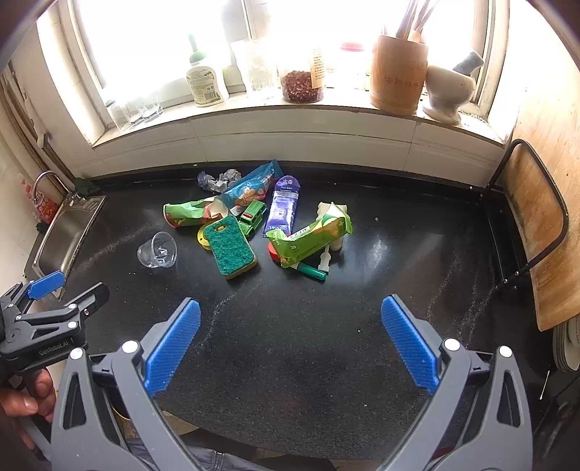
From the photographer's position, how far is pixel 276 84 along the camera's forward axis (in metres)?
0.358

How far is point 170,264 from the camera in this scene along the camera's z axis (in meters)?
0.400

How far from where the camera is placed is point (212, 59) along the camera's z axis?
1.037ft

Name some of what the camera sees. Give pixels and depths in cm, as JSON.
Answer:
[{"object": "small green toy truck", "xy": [251, 217], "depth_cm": 40.9}, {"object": "green crumpled carton", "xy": [311, 238], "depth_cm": 32.9}]

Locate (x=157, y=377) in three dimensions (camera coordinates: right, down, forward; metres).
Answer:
(-0.052, 0.054, 0.062)

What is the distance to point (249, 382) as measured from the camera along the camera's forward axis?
280mm

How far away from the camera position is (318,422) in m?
0.238

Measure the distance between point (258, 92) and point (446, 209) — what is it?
0.464 meters

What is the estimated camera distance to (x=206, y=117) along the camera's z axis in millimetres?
385

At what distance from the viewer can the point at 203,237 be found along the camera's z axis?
1.330ft

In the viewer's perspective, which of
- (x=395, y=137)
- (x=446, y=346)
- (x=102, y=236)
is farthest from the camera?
(x=102, y=236)

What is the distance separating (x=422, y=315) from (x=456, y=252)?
0.155m

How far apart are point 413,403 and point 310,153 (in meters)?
0.494

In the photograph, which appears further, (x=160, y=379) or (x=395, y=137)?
(x=395, y=137)

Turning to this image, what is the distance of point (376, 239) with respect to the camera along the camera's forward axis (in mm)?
386

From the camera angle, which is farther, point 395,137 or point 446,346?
point 395,137

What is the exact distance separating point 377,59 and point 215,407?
0.601 meters

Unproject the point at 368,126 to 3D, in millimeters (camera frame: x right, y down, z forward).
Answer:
(139, -201, 349)
